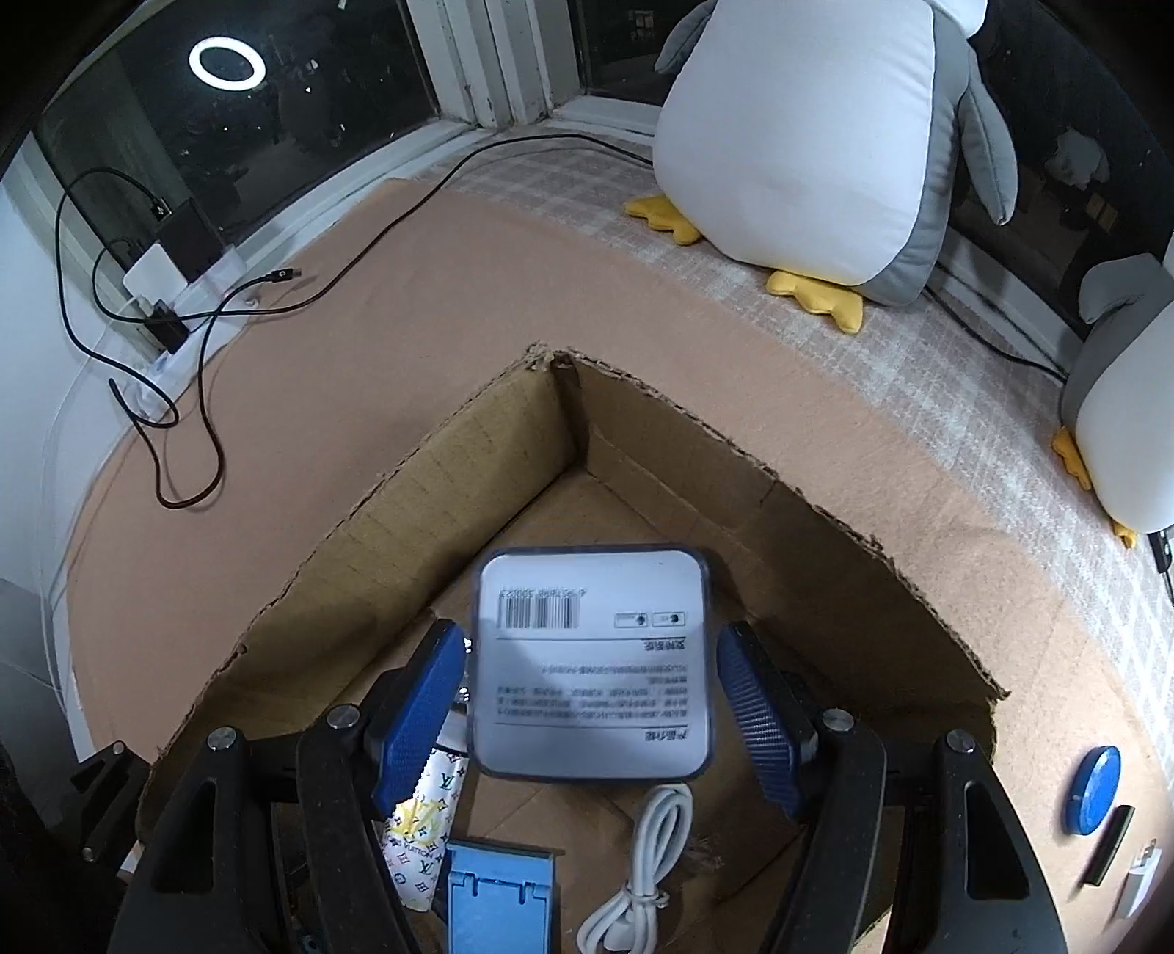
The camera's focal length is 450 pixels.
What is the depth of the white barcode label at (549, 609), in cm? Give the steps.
Actual size ≈ 2.4 cm
Edges: (498, 609), (579, 609)
Size in pixels = 579 - 498 = 81 px
Distance from the camera = focal length * actual size / size in pixels = 450 * 2.4 / 81 = 13.3 cm
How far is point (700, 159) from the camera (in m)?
0.18
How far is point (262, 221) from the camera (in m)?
0.28
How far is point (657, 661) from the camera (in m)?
0.12
